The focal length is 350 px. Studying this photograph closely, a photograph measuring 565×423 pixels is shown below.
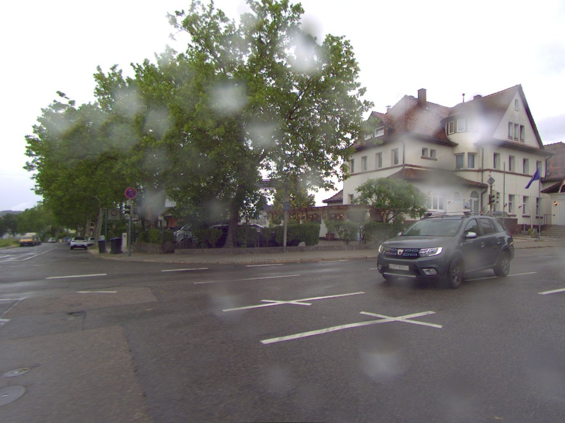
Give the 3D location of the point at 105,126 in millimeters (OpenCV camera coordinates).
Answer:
(-9206, -4270, 18293)

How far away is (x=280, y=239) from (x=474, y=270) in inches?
377

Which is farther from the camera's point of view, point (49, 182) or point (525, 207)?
point (525, 207)

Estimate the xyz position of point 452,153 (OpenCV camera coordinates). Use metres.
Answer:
(15.74, -5.20, 32.07)

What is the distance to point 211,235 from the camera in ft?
57.6

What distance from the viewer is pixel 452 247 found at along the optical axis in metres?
7.01

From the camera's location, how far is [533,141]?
3469 cm

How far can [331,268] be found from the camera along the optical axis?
1058cm

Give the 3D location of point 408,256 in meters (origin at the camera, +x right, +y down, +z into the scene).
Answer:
(2.65, 0.91, 7.27)

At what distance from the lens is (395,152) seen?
102ft

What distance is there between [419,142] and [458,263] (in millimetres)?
25253

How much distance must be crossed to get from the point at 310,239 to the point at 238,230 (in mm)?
3638

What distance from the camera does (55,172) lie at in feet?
67.0

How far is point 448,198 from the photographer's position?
95.2 ft

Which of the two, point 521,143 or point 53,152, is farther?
point 521,143

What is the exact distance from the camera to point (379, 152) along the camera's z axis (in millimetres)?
33332

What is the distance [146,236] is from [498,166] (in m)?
30.4

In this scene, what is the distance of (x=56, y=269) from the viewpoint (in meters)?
11.5

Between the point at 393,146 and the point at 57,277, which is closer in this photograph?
the point at 57,277

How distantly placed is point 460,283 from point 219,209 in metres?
12.3

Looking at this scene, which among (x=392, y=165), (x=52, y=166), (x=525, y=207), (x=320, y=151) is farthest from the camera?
(x=525, y=207)

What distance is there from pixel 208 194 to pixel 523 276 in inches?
542

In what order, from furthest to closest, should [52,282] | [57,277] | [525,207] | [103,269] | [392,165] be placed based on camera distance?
[525,207] > [392,165] > [103,269] > [57,277] > [52,282]
